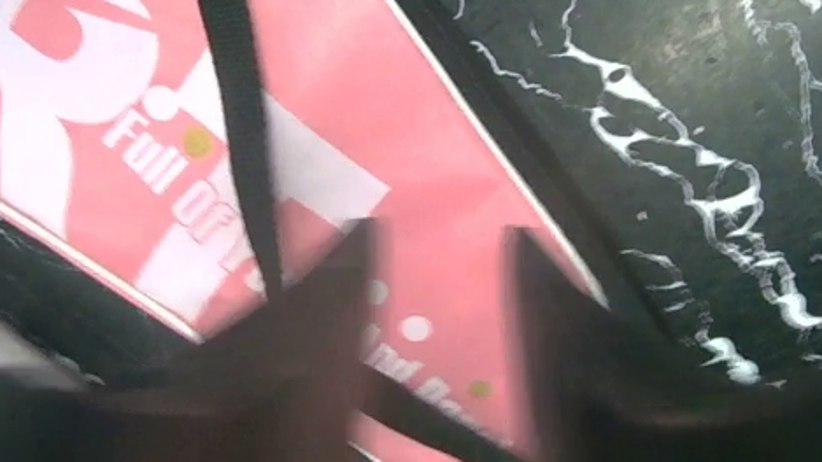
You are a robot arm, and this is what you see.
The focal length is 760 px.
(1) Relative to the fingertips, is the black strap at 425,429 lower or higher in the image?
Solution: lower
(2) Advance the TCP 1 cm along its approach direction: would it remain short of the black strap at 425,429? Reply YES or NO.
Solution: YES
